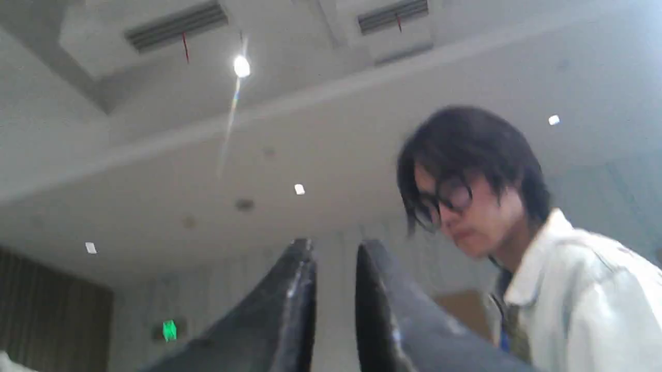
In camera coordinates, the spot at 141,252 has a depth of 255 centimeters.
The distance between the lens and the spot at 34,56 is 176 centimeters.
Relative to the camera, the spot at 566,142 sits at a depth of 203 centimeters.
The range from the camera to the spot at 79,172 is 205 centimeters.
